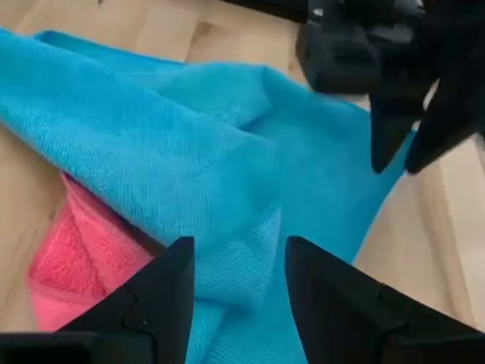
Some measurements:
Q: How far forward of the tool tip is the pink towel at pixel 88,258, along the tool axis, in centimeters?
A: 9.1
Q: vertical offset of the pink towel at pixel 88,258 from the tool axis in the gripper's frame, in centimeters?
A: 5.8 down
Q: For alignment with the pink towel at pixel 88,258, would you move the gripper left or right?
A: left
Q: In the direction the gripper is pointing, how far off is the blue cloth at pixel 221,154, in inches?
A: 5.4
